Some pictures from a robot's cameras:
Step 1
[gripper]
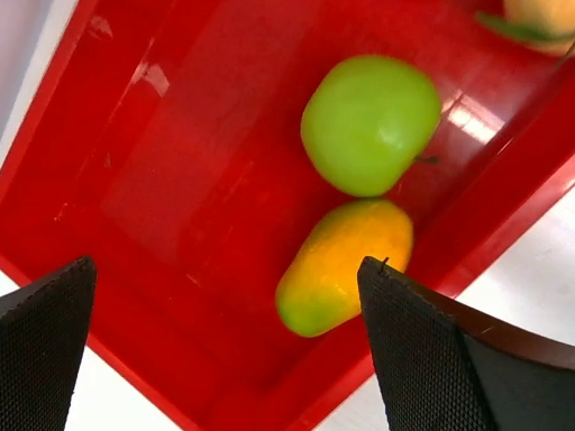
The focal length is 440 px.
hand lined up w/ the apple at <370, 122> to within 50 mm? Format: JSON {"value": false}
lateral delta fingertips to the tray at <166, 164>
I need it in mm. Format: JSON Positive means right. {"right_mm": -47}
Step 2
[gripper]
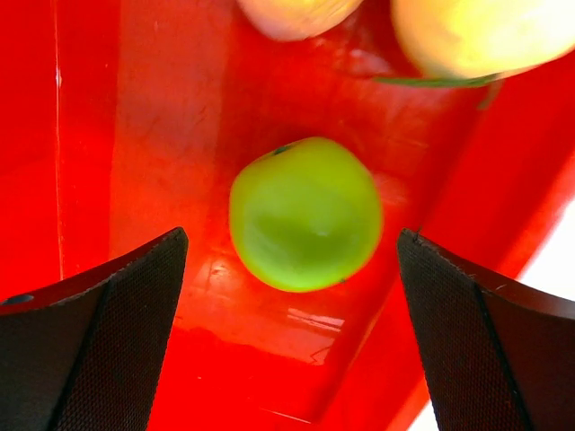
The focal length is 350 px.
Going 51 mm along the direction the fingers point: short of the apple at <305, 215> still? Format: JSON {"value": false}
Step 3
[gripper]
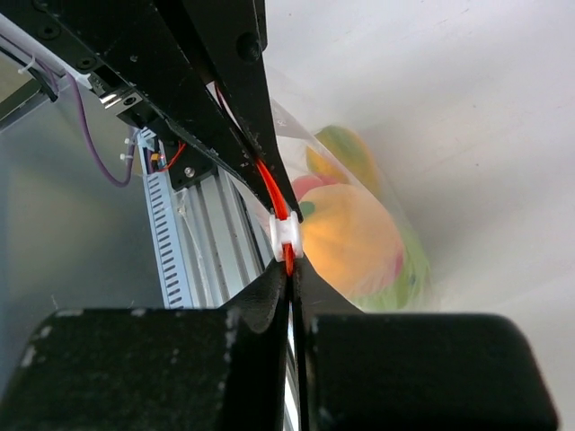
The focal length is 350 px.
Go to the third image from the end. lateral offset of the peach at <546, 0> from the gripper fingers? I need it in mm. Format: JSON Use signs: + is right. {"right_mm": 157}
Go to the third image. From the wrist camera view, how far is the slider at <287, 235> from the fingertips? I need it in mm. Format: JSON {"value_mm": 17}
